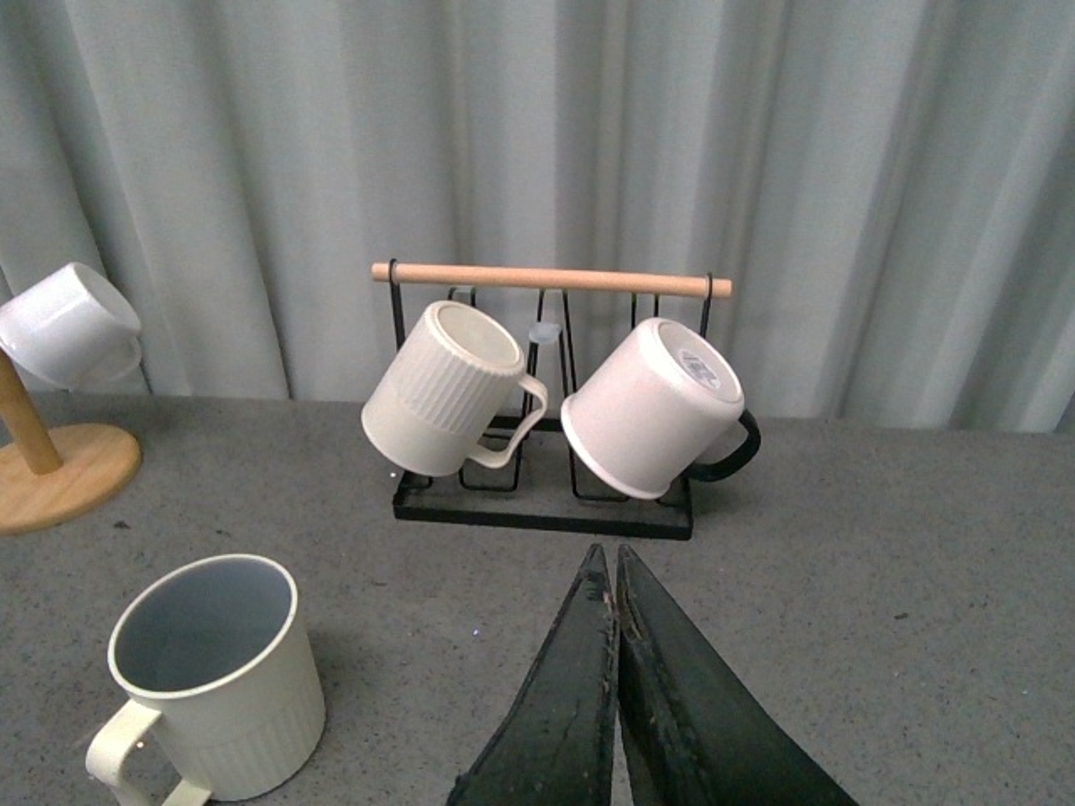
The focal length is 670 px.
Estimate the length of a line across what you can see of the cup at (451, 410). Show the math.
Physical size: about 11.5 cm
Edges: (412, 470), (505, 330)
Apparent size = sqrt((505 - 412)^2 + (470 - 330)^2) = 168 px
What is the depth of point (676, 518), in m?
0.507
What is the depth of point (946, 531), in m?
0.504
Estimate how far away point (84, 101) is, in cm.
52.6
